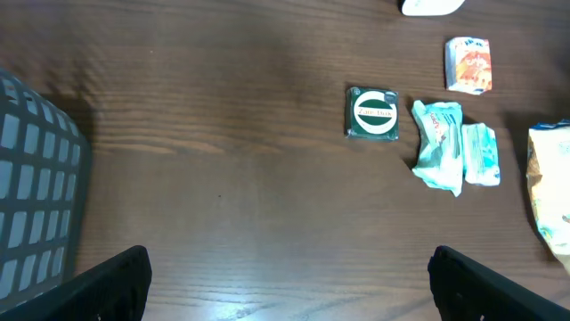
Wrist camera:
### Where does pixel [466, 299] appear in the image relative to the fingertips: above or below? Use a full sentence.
Pixel [466, 299] appears below the fingertips in the image.

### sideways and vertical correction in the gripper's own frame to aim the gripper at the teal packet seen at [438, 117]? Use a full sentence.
Aligning the claw with the teal packet seen at [438, 117] in the gripper's frame takes 7.6 inches to the right and 1.5 inches down.

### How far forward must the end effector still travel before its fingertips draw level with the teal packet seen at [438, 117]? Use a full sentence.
Along the tool axis, the teal packet seen at [438, 117] sits beyond the tool tip by 11.3 inches.

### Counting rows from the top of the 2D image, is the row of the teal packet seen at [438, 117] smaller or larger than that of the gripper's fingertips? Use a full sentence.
The row number is smaller for the teal packet seen at [438, 117].

